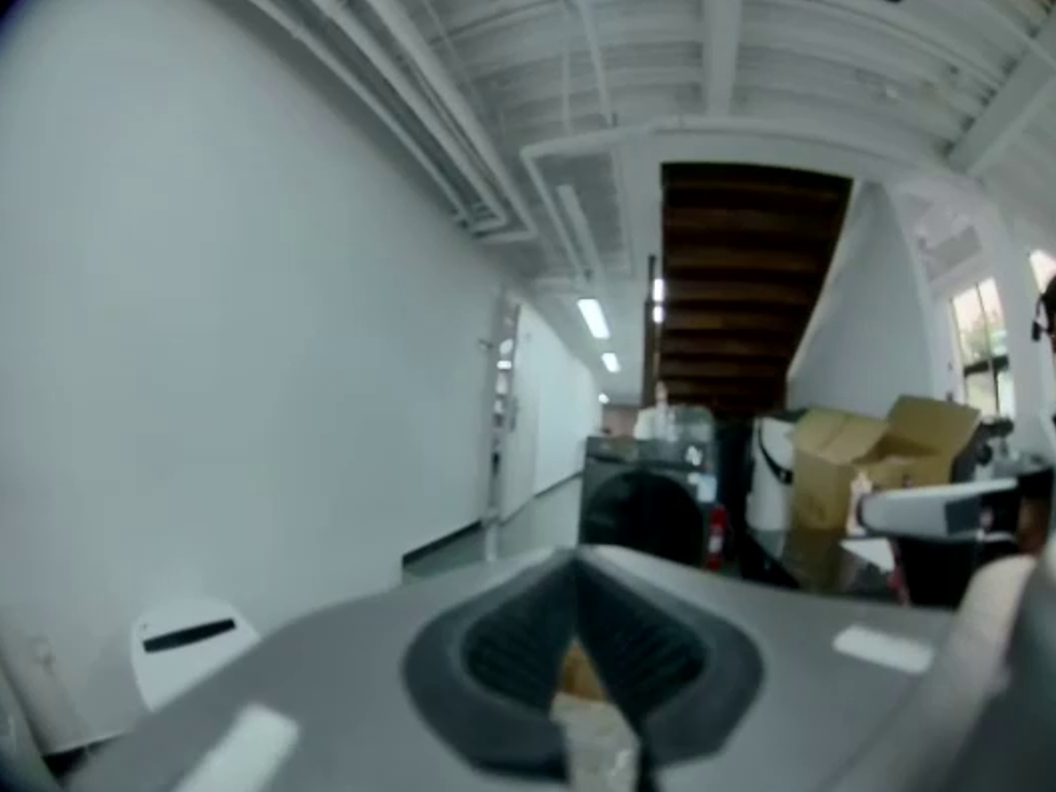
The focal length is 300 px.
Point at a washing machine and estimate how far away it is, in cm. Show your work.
Pixel: (627, 497)
Edge pixels: (581, 494), (716, 505)
Apparent span = sqrt((716 - 581)^2 + (505 - 494)^2) = 135 px
True span: about 58.8 cm
Depth = focal length * true span / apparent span = 300 * 58.8 / 135 = 130.7 cm
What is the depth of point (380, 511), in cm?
136.3
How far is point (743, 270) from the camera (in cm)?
195.7
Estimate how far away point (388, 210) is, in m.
1.272
